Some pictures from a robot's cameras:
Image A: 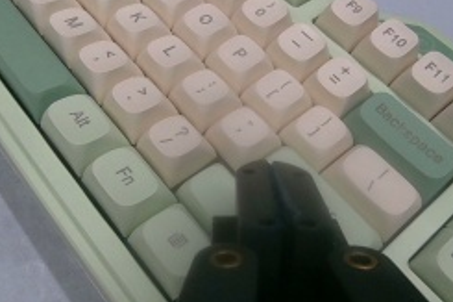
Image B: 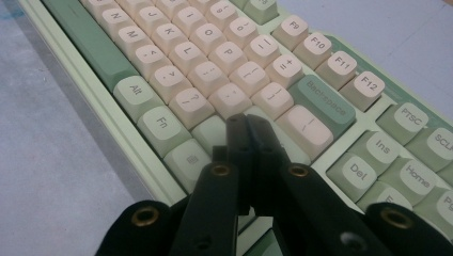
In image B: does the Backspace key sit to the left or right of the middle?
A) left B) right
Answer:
B) right
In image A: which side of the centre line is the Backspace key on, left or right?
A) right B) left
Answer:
A) right
